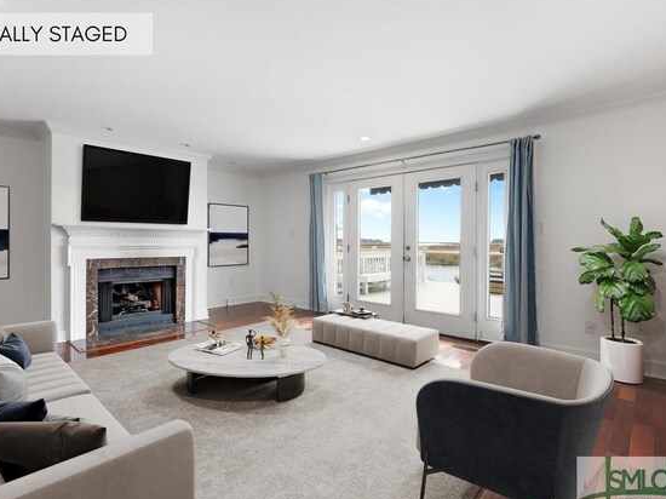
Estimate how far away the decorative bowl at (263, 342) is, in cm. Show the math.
Edges: (253, 340), (276, 340)
True span ≈ 19.1 cm
Span in the image = 276 − 253 = 23 px
Focal length ≈ 380 px
Depth = focal length × true span / span in the image = 380 × 19.1 / 23 = 315.6 cm
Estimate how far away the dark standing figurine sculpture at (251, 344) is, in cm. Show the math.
Edges: (251, 329), (248, 359)
True span ≈ 25.8 cm
Span in the image = √((251 − 248)² + (359 − 329)²) = 30 px
Depth = focal length × true span / span in the image = 380 × 25.8 / 30 = 326.8 cm
